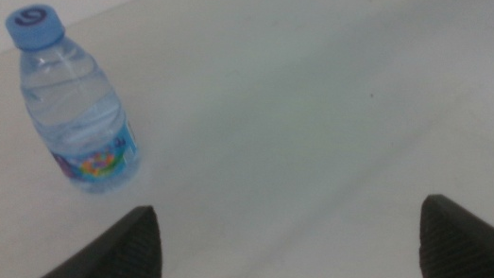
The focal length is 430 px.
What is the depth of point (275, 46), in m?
0.541
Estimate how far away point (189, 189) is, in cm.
39.1
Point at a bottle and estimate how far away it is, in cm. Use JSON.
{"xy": [76, 111], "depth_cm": 32.0}
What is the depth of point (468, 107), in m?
0.450
